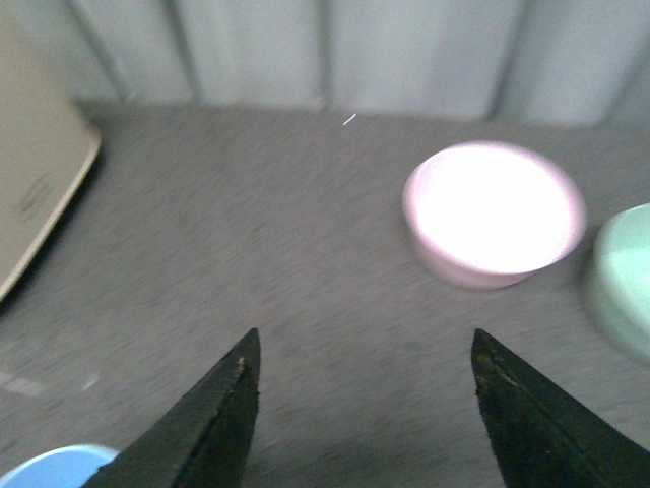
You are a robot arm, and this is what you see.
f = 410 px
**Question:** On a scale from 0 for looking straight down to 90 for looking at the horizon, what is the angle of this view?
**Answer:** 33 deg

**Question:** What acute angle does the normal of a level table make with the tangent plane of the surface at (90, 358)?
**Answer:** 90 deg

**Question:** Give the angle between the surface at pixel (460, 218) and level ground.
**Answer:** 8 deg

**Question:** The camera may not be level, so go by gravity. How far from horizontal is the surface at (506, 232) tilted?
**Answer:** 14 deg

